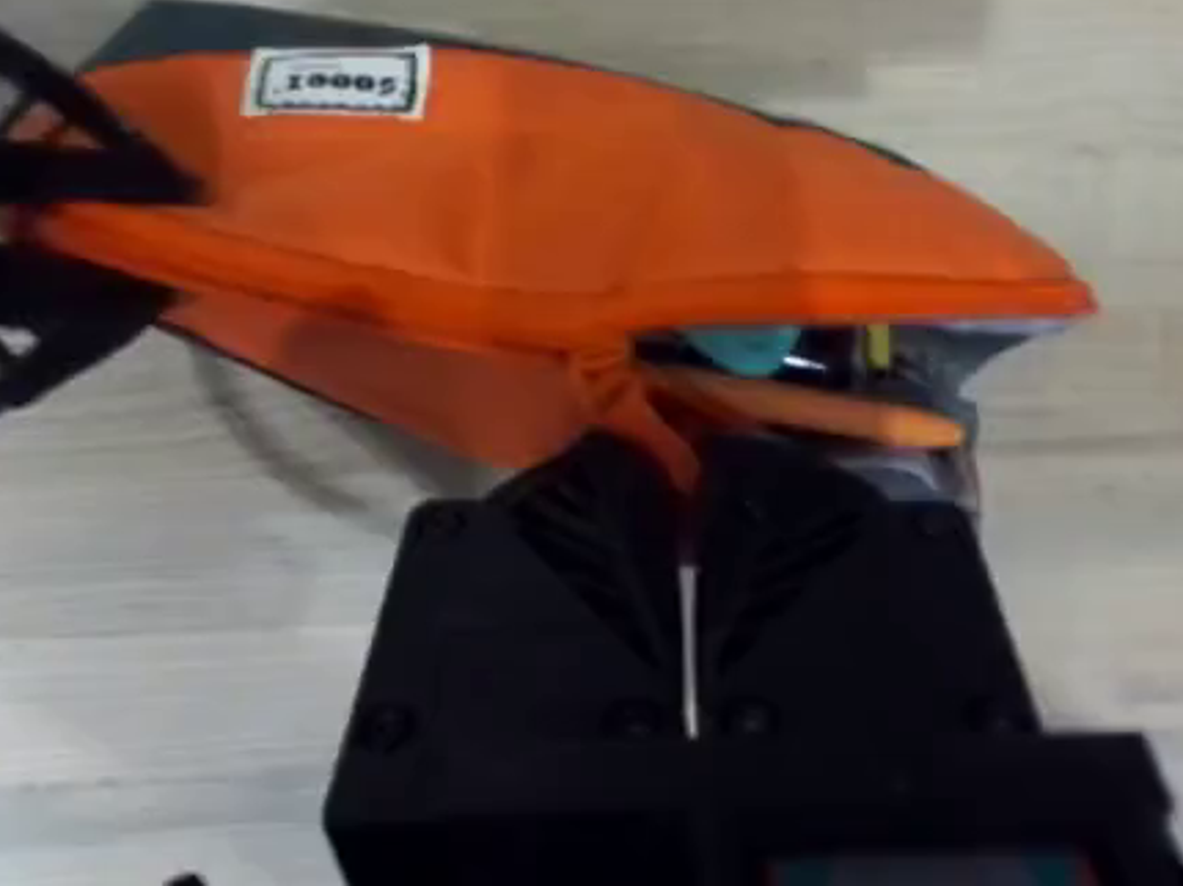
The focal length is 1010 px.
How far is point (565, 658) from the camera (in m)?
0.144
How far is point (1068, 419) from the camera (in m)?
0.306
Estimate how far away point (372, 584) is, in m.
0.286
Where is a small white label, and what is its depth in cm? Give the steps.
Position in the image: (359, 78)
Endpoints: (248, 81), (427, 81)
Span in the image = 427 - 248 = 179 px
Real span ≈ 3.7 cm
Depth = focal length · real span / span in the image = 1010 · 3.7 / 179 = 20.9 cm
